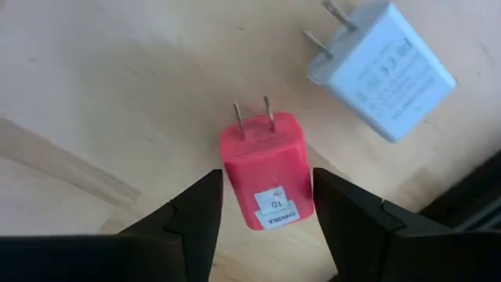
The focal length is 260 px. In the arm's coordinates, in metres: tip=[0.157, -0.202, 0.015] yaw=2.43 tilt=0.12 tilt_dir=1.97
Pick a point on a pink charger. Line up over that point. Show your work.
Pink charger: at (263, 170)
Going straight down, the gripper lands at: (273, 182)
Offset right in the image ≈ -0.004 m
Offset up in the image ≈ 0.010 m
Image right, in the arm's axes = (cos(yaw), sin(yaw)) = (cos(2.43), sin(2.43)) = (-0.757, 0.653)
Image up, in the arm's axes = (-sin(yaw), cos(yaw)) = (-0.653, -0.757)
Move = offset right · image right + offset up · image up = -0.004 · (-0.757, 0.653) + 0.010 · (-0.653, -0.757) = (-0.004, -0.010) m
New position = tip + move = (0.157, -0.202) + (-0.004, -0.010) = (0.153, -0.212) m
Distance to move = √((-0.004)² + (-0.010)²) = 0.011 m
Already lined up (within 0.02 m)? 0.011 < 0.02, so yes
